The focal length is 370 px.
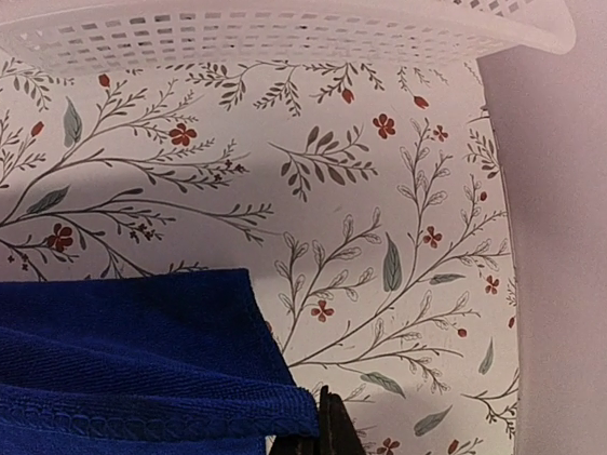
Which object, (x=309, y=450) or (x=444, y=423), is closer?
(x=309, y=450)

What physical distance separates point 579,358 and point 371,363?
18.6 centimetres

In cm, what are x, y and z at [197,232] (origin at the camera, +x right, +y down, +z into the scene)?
(-5.7, 0.3, 19.2)

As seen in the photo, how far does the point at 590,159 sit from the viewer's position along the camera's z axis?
0.22 m

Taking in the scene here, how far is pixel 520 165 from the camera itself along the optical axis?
27.2cm

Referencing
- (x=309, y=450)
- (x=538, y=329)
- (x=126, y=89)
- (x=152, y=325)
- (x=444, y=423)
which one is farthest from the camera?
(x=538, y=329)

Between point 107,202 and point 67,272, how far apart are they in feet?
0.15

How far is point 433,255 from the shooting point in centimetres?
22.7

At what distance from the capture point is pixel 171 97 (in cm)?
19.8

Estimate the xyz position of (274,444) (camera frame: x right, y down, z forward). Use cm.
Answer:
(-0.6, 4.6, 6.9)

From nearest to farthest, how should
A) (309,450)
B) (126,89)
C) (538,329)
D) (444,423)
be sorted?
1. (309,450)
2. (126,89)
3. (444,423)
4. (538,329)

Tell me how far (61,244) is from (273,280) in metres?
0.12

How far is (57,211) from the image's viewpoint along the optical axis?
0.567 feet

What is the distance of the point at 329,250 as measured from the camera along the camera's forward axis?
8.27 inches

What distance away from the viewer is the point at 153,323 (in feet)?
0.56

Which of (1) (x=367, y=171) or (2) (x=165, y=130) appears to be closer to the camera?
(2) (x=165, y=130)

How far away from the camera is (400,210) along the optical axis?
226 millimetres

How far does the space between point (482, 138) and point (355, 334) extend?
174 millimetres

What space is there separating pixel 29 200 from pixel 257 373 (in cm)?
15.9

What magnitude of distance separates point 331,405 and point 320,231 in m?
0.13

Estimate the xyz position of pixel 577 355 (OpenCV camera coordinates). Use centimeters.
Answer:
(22.2, 10.5, 23.0)

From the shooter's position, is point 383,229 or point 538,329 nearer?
point 383,229

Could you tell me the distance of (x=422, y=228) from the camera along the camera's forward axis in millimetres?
228
